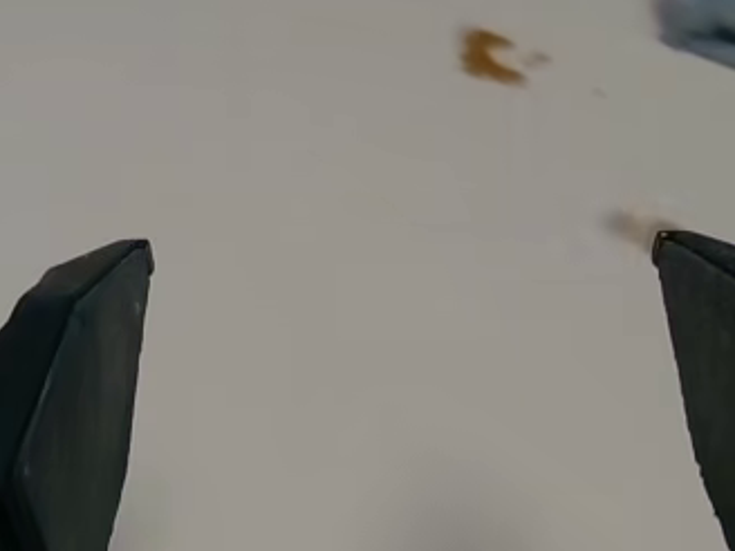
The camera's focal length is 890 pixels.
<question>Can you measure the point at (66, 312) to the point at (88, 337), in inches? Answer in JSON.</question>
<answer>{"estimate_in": 0.2}</answer>
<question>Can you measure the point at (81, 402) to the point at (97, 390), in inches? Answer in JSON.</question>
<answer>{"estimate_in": 0.2}</answer>
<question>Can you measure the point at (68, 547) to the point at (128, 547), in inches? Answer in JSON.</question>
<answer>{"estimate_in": 3.6}</answer>
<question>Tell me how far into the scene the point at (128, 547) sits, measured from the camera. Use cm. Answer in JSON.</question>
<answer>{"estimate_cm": 17.4}</answer>
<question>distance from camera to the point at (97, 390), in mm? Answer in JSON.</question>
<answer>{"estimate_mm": 102}</answer>
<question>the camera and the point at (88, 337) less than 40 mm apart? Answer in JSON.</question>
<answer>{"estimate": false}</answer>
